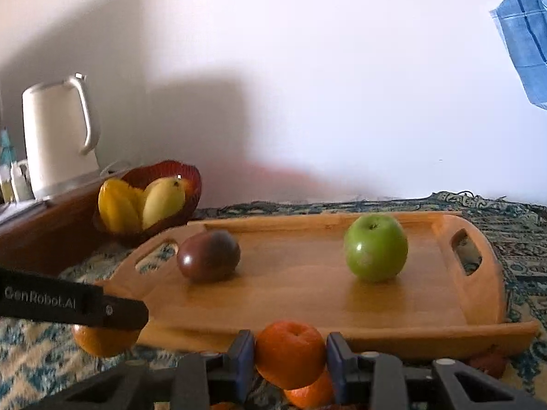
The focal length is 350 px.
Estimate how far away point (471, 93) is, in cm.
56.5
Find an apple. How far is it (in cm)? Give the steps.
Pixel: (375, 243)
Edge pixels: (376, 214), (376, 281)
Apparent size = 281 - 214 = 67 px
Real size ≈ 5.9 cm
Depth = focal length * real size / apparent size = 350 * 5.9 / 67 = 30.8 cm
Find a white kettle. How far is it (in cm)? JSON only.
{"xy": [62, 130], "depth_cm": 55.3}
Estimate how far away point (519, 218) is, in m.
0.447
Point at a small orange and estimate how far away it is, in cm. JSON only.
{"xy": [316, 395], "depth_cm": 16.4}
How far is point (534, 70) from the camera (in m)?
0.455
